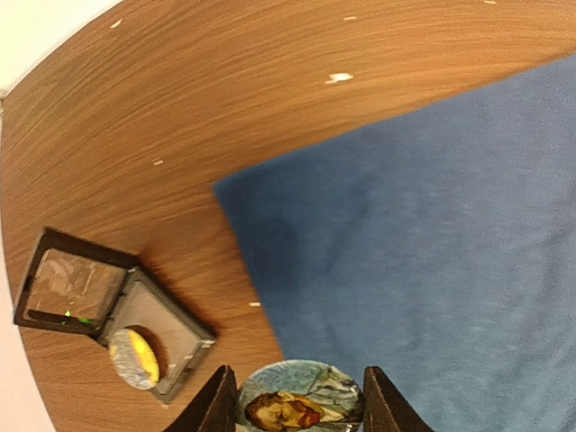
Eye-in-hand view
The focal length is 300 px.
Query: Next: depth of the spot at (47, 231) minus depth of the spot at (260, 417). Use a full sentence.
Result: The difference in camera distance, the spot at (47, 231) minus the spot at (260, 417), is 4.4 cm.
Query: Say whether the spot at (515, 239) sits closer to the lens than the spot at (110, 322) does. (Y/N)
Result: Y
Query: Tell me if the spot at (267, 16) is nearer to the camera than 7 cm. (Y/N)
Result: N
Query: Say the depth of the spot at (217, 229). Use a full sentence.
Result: The spot at (217, 229) lies at roughly 17.3 cm from the camera.
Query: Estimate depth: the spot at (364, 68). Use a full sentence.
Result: Along the camera's viewing axis, the spot at (364, 68) is 16.2 cm out.
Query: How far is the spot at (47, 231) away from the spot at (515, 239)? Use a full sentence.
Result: Between the spot at (47, 231) and the spot at (515, 239), the distance is 25.9 cm.
